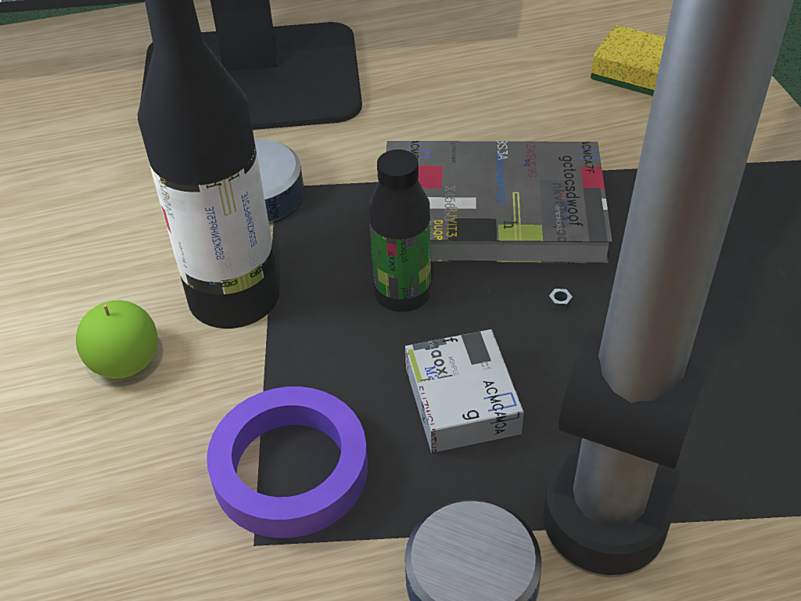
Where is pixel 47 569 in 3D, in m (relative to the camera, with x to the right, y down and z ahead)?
(-0.233, 0.178, 0.662)

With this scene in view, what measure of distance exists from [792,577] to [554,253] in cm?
31.4

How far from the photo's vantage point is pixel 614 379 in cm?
54.0

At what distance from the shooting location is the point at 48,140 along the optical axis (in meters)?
0.974

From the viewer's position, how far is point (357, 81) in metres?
1.009

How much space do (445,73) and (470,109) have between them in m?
0.067

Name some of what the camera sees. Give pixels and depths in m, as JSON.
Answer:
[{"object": "nut", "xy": [561, 295], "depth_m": 0.809}]

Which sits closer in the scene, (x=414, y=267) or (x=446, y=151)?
(x=414, y=267)

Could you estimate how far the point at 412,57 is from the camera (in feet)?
3.452

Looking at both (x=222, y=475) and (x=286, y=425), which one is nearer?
(x=222, y=475)

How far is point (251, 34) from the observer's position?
99.9 centimetres

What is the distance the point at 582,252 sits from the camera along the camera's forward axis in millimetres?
831

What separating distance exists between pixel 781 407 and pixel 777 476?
61 millimetres

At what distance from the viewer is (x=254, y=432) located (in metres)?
0.722

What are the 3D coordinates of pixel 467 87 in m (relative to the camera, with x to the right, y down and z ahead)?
(0.068, -0.216, 1.014)

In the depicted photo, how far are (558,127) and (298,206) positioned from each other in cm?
26.7

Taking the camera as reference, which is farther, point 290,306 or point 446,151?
point 446,151

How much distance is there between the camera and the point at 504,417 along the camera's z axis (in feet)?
2.303
